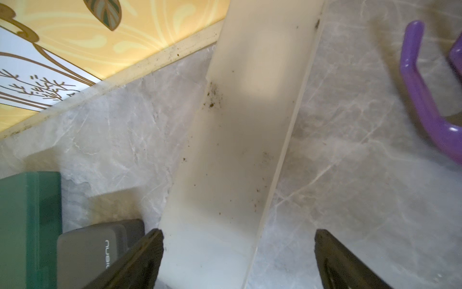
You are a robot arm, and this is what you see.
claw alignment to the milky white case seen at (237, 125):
right: 2 mm, up: 48 mm
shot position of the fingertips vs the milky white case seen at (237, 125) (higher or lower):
lower
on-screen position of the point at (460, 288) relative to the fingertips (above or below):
below
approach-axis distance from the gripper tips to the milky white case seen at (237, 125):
47 mm
